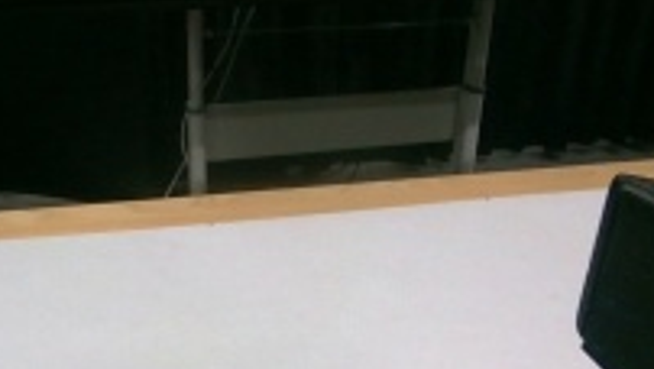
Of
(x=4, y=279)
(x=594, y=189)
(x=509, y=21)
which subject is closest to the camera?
(x=4, y=279)

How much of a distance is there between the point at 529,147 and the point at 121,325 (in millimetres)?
2710

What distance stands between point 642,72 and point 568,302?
8.782 feet

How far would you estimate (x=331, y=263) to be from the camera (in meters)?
0.434

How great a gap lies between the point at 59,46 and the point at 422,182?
68.47 inches

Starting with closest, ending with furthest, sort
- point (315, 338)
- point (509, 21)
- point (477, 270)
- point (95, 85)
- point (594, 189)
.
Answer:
point (315, 338) → point (477, 270) → point (594, 189) → point (95, 85) → point (509, 21)

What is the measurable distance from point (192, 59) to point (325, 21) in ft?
2.504

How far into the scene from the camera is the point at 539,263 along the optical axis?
0.448m

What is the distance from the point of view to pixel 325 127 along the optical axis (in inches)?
81.13

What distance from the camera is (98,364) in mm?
318

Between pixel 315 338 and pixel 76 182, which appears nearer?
pixel 315 338

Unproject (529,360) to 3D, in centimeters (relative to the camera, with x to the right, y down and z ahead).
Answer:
(9.3, 8.4, 34.9)

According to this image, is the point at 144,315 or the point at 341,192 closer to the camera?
the point at 144,315

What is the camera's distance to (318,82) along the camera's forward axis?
2447 millimetres

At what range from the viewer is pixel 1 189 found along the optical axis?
2.140 m

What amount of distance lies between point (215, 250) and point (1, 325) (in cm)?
14.3

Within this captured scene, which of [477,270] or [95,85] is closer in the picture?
[477,270]

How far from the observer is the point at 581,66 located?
2.793 m

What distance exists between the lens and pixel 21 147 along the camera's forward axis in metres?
2.118

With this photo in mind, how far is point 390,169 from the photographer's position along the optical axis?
232.9 cm

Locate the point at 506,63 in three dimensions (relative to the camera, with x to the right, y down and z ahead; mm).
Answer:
(638, -439, 2770)

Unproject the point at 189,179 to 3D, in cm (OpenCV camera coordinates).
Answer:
(-40.3, -1.4, 202.6)

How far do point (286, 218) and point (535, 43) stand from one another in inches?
96.69
